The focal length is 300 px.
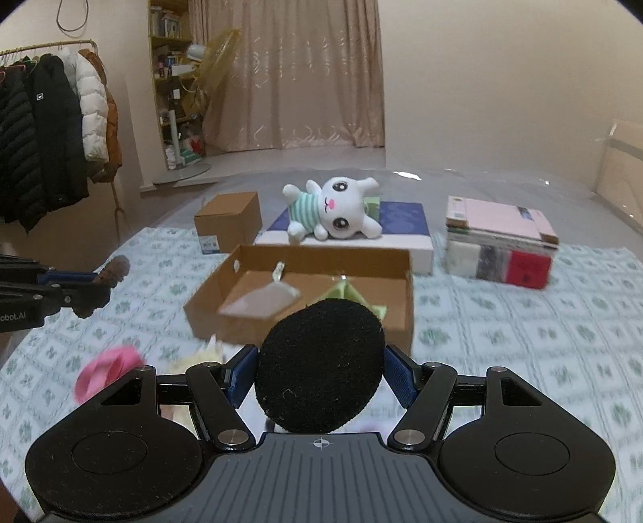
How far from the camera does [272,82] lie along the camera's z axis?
5.884 ft

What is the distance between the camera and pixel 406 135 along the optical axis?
121.2cm

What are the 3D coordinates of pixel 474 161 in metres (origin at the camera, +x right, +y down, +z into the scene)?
(0.715, -0.543, 1.194)

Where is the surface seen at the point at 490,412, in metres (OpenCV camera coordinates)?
(0.042, 0.033, 0.061)

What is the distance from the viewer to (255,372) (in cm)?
12.5

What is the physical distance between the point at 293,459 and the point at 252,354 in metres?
0.08

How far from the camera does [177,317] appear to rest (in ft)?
1.66

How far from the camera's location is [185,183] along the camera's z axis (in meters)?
1.53

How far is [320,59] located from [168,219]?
1.57 metres

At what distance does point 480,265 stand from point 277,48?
203.6 cm

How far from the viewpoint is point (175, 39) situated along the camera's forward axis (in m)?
1.49

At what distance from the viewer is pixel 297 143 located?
201.7 centimetres

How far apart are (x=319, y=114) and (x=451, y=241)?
174.4 cm

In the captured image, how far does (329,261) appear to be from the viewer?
1.864 ft

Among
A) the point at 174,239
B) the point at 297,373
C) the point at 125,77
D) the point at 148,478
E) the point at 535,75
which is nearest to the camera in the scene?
the point at 148,478

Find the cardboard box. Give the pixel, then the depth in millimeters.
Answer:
(362, 258), 549 millimeters

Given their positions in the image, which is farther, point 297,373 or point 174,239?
point 174,239

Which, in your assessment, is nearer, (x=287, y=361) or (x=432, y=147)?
(x=287, y=361)
